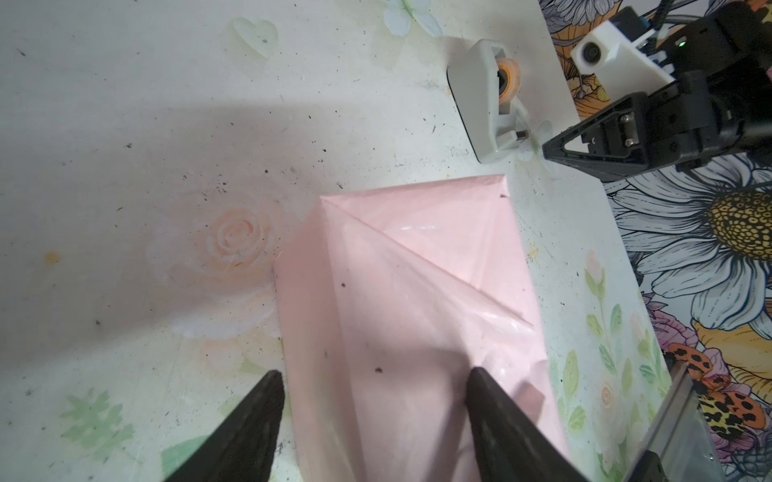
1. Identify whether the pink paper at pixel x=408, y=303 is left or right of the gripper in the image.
Right.
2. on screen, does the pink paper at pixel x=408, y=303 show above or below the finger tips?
Above.
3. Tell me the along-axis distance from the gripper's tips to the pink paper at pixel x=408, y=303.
0.5 cm.
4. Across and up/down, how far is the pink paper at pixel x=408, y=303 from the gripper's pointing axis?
Right: 1.1 cm; up: 3.1 cm.
